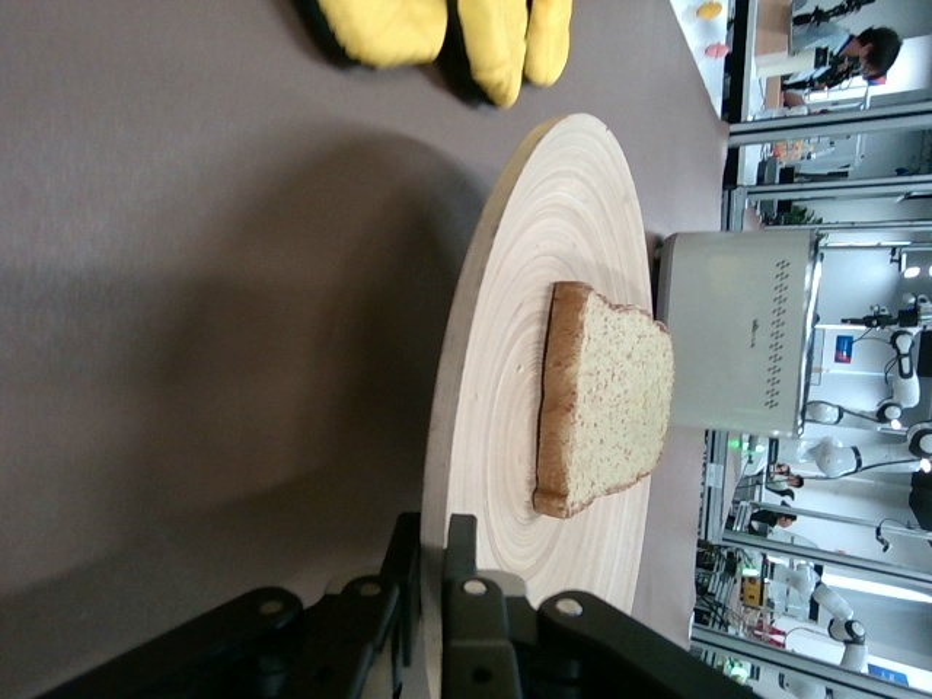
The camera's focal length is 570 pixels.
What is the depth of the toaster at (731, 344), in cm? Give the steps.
Real size ≈ 23.5 cm
Opposite edges: (722, 429), (744, 233)
Size in the image = sqrt((744 - 722)^2 + (429 - 233)^2) = 197 px
Distance from the camera = focal length * real size / size in the image = 570 * 23.5 / 197 = 68.0 cm
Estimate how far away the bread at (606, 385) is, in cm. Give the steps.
Real size ≈ 9.7 cm
Opposite edges: (597, 498), (614, 304)
Size in the image = sqrt((614 - 597)^2 + (498 - 304)^2) = 195 px
Distance from the camera = focal length * real size / size in the image = 570 * 9.7 / 195 = 28.4 cm
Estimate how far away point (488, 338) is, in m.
0.194
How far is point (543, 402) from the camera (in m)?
0.258
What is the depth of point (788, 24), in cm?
182.5
